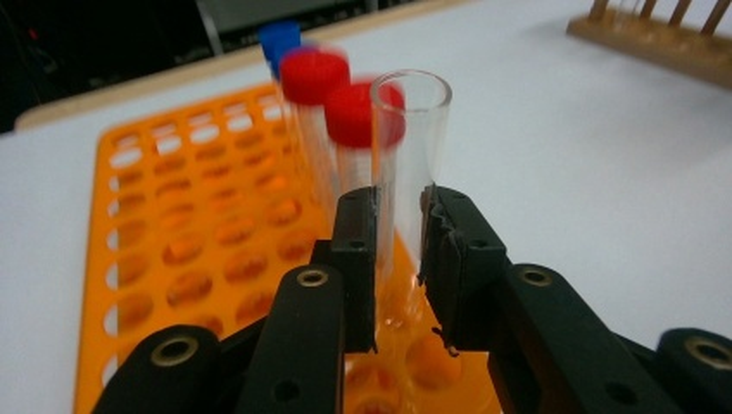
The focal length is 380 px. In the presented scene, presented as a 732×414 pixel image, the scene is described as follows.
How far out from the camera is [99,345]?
13.2 cm

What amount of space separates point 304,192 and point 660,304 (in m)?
0.179

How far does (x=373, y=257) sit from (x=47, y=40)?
2.085 meters

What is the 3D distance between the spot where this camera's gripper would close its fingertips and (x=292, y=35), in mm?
89

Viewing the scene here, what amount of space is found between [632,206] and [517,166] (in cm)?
7.1

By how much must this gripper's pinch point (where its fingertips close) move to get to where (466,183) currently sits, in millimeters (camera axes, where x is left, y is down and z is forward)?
(-57, -23, 135)

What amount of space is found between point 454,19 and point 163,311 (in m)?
0.453

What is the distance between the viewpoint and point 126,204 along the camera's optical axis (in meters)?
0.189

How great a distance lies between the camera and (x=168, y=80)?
0.433 metres

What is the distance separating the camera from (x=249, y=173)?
7.70 inches

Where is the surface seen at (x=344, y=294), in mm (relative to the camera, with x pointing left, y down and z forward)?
(4, 17, 74)

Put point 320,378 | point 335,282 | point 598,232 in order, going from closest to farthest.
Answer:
point 320,378 → point 335,282 → point 598,232

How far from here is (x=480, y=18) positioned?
0.455m

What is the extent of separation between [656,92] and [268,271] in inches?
13.63

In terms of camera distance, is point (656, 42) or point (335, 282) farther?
point (656, 42)

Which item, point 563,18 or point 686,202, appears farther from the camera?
point 563,18

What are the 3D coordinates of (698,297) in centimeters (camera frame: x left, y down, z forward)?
(-16.1, 4.3, 18.0)

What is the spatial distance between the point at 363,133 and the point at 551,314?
0.050m

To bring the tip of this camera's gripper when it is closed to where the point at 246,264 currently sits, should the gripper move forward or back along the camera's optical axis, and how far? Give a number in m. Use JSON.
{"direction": "forward", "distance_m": 0.041}

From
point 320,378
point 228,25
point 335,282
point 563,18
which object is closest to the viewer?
point 320,378

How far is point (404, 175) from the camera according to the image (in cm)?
8.1

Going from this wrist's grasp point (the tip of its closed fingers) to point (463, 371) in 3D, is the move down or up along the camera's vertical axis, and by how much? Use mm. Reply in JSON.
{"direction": "down", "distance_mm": 39}

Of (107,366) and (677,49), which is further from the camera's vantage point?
(677,49)

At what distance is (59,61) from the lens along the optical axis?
1.441m

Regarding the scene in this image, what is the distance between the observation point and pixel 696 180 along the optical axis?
23.6cm

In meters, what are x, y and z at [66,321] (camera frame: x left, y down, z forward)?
(0.157, 0.060, 0.195)

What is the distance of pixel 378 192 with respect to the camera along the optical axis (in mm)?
86
